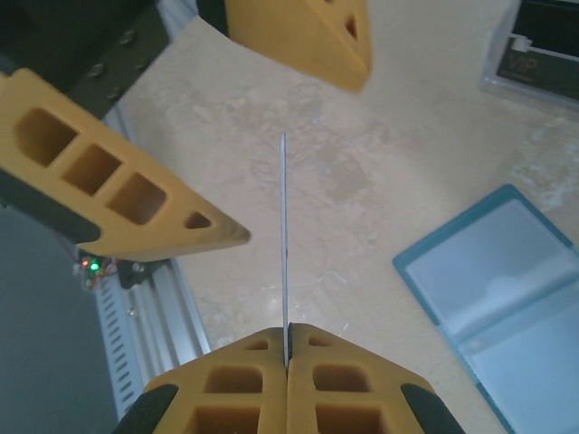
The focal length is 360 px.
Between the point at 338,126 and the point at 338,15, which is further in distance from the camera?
the point at 338,126

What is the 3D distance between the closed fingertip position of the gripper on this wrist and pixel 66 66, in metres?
0.106

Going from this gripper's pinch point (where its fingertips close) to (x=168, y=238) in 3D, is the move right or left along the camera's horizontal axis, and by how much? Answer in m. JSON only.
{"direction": "left", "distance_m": 0.029}

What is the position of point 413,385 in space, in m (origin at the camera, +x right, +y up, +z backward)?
(0.023, -0.031, -0.063)

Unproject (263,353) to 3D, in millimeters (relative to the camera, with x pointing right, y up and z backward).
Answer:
(-5, -29, -75)

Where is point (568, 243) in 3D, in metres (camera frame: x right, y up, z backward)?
(0.189, -0.019, -0.237)

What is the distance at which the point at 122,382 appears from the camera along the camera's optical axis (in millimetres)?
376

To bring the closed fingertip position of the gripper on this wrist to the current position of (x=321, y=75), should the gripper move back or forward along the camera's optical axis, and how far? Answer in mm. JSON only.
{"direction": "forward", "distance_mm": 30}

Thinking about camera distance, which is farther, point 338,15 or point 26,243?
point 26,243

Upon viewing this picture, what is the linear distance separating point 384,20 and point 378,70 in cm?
6.6

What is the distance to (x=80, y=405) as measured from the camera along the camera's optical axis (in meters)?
0.393

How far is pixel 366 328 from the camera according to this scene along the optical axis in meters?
0.280

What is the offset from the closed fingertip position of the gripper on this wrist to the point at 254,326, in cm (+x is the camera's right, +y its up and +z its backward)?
(-3.1, -6.9, -23.4)

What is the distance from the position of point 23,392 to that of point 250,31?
511 mm

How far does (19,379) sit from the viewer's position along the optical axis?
43.8cm

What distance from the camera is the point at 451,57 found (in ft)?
1.074

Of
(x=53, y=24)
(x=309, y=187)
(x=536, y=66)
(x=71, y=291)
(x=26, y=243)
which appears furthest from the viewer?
(x=26, y=243)

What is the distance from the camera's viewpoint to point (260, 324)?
32.5 centimetres

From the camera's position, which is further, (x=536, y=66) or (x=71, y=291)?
(x=71, y=291)

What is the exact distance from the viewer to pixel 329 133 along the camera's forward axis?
1.189 feet

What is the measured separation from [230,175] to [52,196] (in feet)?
1.096

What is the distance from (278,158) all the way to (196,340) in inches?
8.00

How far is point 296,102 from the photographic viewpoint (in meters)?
0.399

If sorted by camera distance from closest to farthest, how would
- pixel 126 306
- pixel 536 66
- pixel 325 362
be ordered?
pixel 325 362 < pixel 536 66 < pixel 126 306

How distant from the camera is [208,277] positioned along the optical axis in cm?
37.2

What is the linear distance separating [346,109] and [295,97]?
6.9 cm

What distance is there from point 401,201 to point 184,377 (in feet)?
0.878
